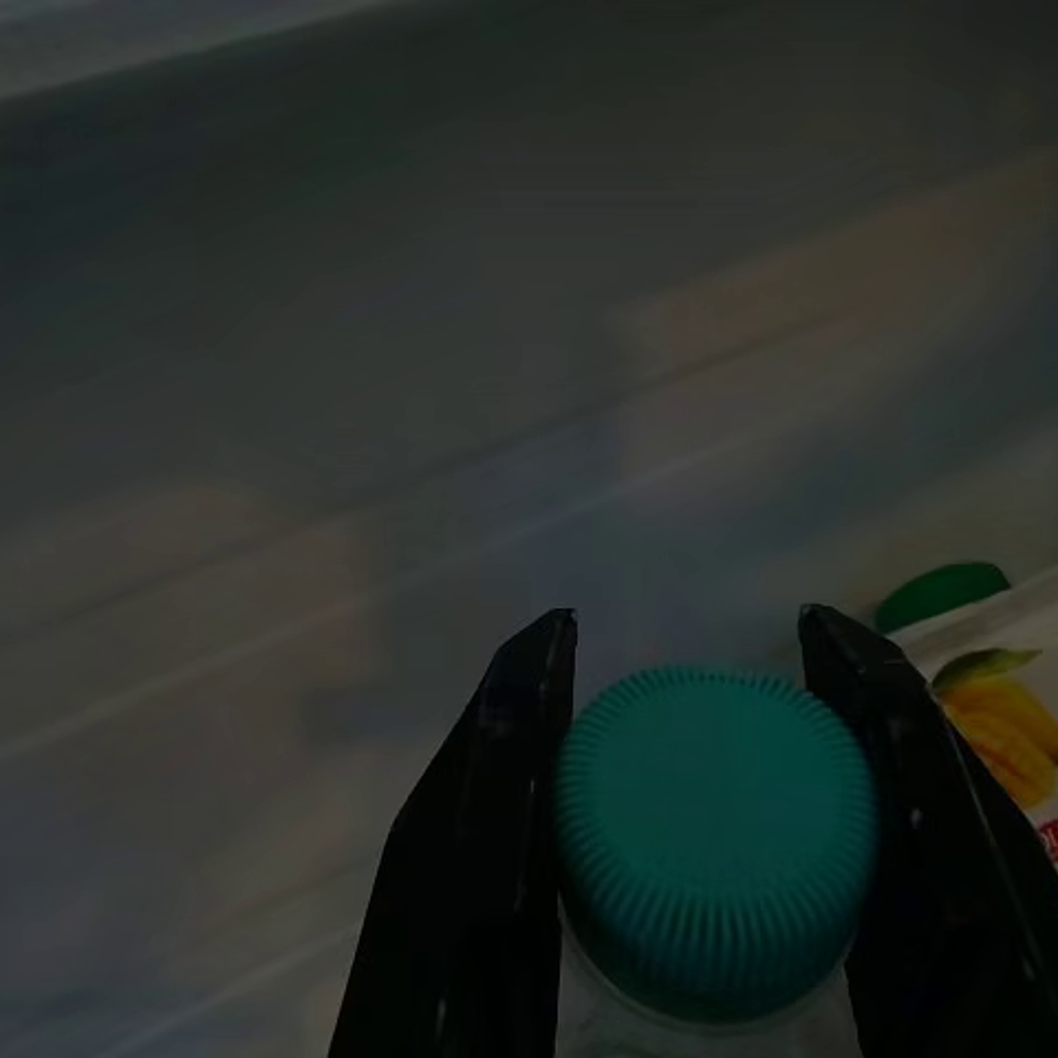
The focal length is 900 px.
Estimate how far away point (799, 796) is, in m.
0.074
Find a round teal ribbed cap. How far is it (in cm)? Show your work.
Pixel: (715, 794)
Edges: (560, 845), (876, 845)
Size in the image = 876 - 560 = 316 px
Real size ~ 2.5 cm
Distance = focal length * real size / size in the image = 900 * 2.5 / 316 = 7.1 cm
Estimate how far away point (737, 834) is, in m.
0.071
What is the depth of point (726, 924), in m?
0.066
